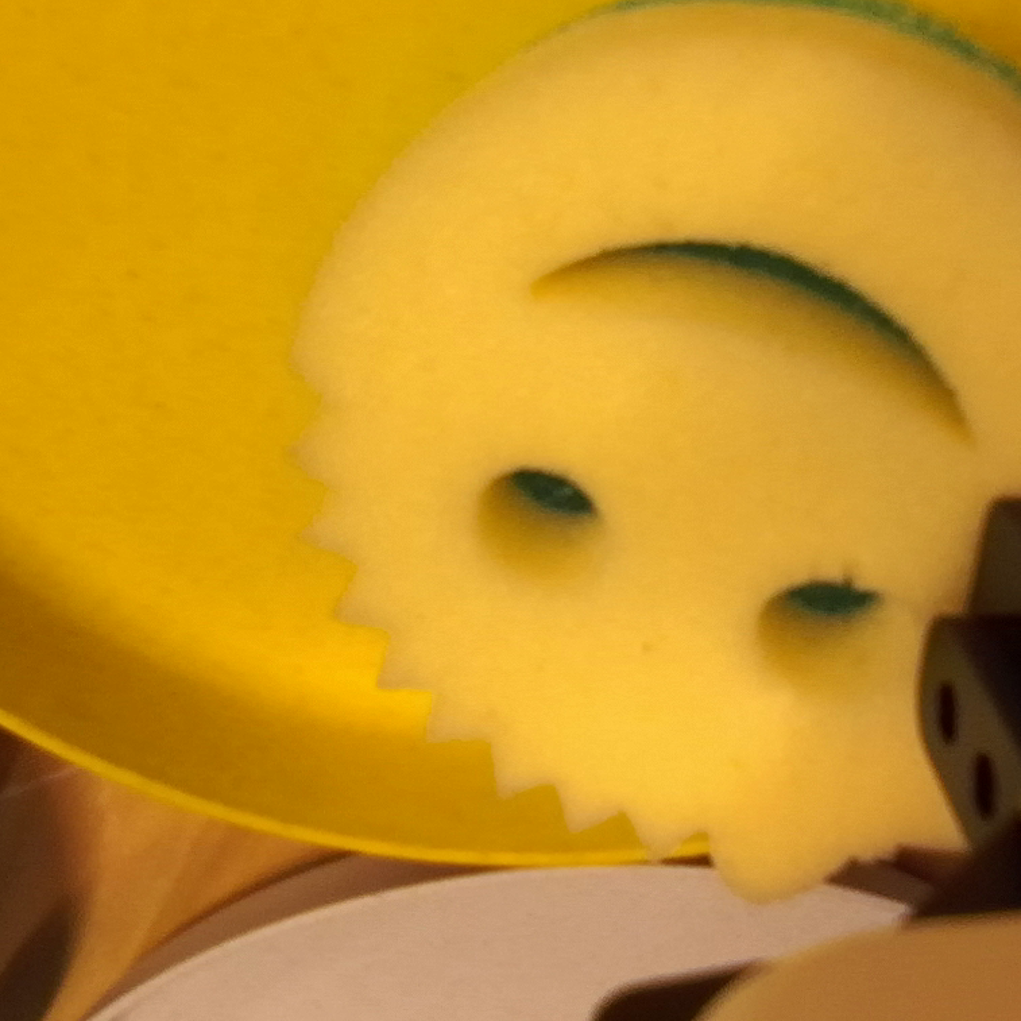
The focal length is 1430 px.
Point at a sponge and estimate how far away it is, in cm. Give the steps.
Pixel: (718, 449)
Endpoints: (506, 796), (922, 37)
Size in pixels = √((922 − 506)² + (796 − 37)²) = 866 px
True size ≈ 10.3 cm
Distance from the camera = focal length × true size ÷ size in pixels = 1430 × 10.3 ÷ 866 = 17.0 cm
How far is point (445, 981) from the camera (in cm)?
28.4
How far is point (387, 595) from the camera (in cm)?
17.9
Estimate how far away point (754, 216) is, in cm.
14.3
